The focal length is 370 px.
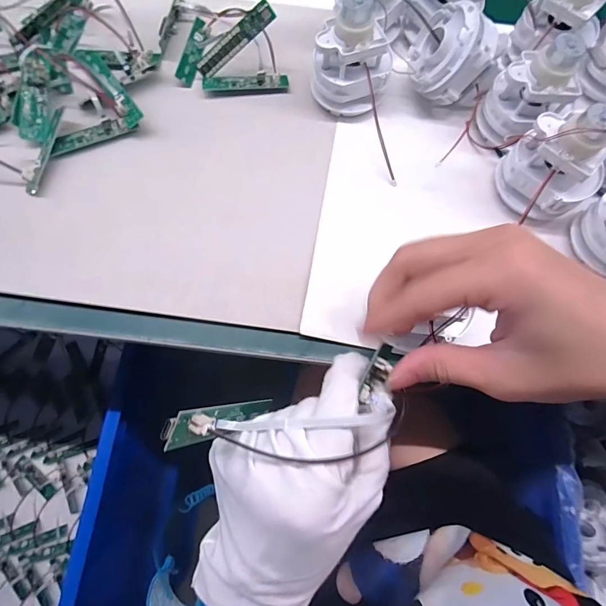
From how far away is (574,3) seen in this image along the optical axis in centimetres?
31.8

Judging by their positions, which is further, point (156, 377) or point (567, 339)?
point (156, 377)

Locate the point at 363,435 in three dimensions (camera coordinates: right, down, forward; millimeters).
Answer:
(28, 62, 174)

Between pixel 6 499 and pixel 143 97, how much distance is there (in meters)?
0.62

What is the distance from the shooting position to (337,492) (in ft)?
0.49

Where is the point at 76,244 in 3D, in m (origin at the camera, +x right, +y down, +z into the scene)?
(-0.190, -0.049, 0.307)

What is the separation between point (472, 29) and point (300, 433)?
0.34 metres

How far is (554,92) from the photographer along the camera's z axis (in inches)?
11.35

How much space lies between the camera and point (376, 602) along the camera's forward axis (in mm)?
309

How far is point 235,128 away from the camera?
35.8 centimetres

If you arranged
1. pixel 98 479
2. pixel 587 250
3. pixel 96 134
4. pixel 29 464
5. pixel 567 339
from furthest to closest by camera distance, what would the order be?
pixel 29 464 > pixel 98 479 > pixel 96 134 > pixel 587 250 > pixel 567 339

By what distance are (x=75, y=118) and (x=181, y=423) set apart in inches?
13.17

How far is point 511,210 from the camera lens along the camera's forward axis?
0.32 metres

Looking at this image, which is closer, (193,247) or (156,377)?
(193,247)

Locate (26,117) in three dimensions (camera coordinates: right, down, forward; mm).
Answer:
(-248, -166, 327)

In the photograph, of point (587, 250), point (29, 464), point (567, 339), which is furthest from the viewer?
point (29, 464)

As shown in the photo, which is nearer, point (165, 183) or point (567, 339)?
point (567, 339)

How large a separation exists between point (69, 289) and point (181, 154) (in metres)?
0.16

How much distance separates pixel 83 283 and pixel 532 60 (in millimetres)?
400

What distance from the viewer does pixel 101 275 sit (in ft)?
0.98

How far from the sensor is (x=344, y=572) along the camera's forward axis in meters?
0.34

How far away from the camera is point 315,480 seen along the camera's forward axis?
148 millimetres

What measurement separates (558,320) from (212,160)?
0.31m
